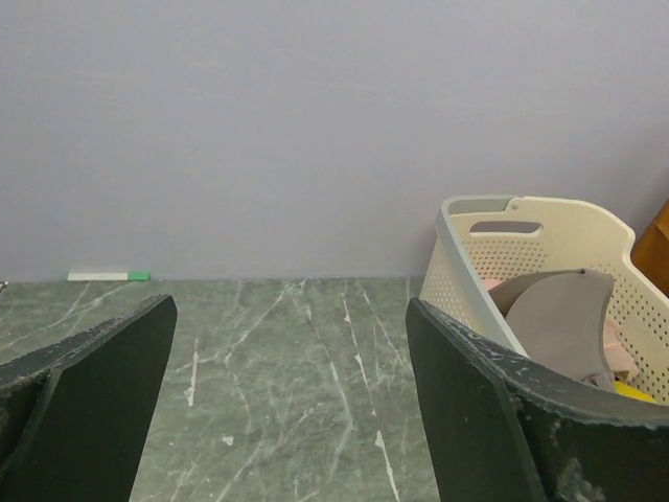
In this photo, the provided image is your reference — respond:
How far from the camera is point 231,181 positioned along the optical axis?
619 millimetres

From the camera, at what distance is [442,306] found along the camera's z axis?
1.917ft

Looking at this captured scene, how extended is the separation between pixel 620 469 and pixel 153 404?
0.117 m

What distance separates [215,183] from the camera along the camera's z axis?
618 mm

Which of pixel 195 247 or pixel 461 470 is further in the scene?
pixel 195 247

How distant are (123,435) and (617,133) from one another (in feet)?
2.550

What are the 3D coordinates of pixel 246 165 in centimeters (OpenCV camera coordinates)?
(-12.1, -11.6, 61.0)

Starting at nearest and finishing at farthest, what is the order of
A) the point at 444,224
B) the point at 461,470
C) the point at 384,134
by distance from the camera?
the point at 461,470, the point at 444,224, the point at 384,134

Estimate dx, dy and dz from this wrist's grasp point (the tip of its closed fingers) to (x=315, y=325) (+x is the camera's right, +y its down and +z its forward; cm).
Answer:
(-1.4, 9.1, 51.6)

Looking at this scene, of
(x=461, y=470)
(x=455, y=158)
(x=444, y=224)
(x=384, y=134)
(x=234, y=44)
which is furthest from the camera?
(x=455, y=158)

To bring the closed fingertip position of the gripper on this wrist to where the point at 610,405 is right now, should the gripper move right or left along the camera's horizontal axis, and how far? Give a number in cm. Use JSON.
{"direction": "right", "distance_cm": 5.6}

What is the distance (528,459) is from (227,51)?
54.4cm

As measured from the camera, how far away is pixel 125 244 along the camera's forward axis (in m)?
0.650

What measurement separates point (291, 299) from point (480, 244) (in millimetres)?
294

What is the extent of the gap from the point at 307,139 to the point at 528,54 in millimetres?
301

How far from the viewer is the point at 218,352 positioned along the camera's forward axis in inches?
23.65

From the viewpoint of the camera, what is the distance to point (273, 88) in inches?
21.85

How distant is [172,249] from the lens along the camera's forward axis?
66.9 centimetres

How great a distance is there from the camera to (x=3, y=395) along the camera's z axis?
0.065 metres

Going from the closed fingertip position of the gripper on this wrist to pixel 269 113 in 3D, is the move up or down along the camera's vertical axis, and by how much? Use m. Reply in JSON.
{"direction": "up", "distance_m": 0.194}

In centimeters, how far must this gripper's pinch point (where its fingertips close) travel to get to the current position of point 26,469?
8.8

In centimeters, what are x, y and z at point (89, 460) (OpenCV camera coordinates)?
(-5.2, 4.4, 9.1)

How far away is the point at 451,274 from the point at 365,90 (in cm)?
25.5

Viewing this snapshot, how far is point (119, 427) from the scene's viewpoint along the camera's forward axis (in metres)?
0.106

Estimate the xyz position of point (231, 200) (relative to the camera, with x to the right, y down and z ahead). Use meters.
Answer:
(-0.147, -0.072, 0.637)

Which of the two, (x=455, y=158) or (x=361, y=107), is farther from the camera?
(x=455, y=158)

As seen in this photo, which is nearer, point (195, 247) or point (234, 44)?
point (234, 44)
